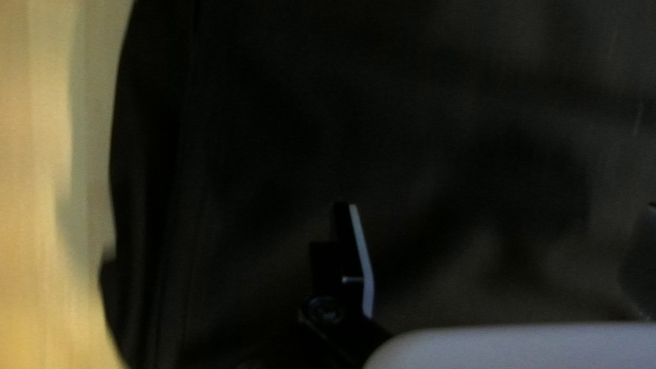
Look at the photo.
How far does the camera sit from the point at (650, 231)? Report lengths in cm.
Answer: 14.4 cm.
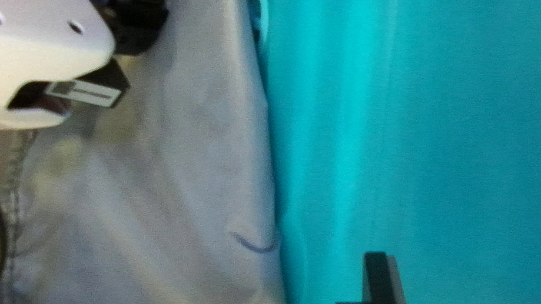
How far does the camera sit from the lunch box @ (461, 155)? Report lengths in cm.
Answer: 17.6 cm.
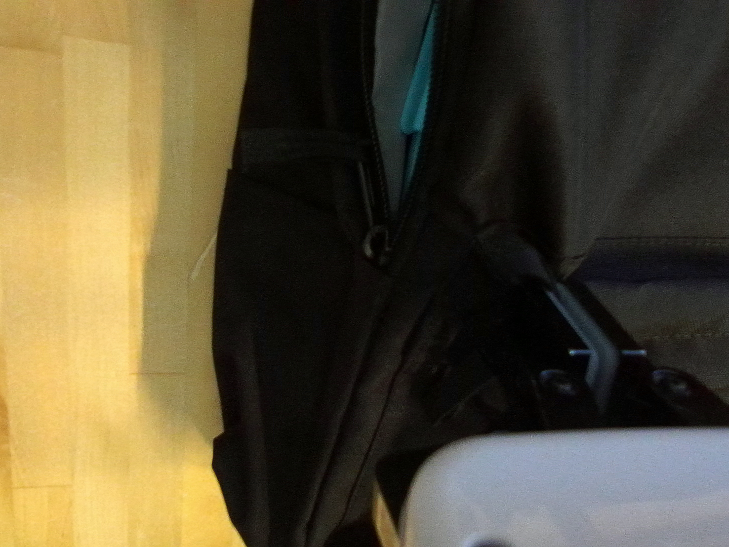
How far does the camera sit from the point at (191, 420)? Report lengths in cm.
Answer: 28.6 cm.
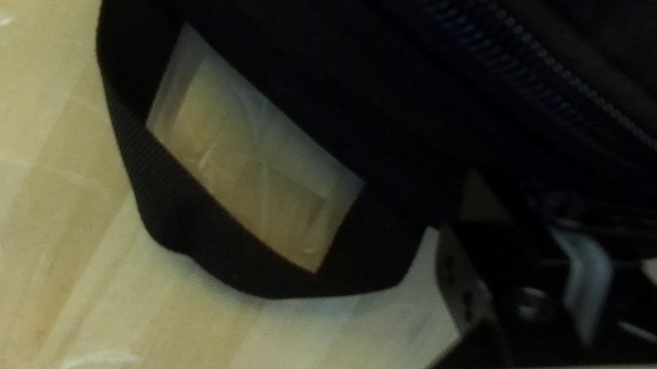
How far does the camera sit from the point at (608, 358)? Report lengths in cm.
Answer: 12.3 cm.
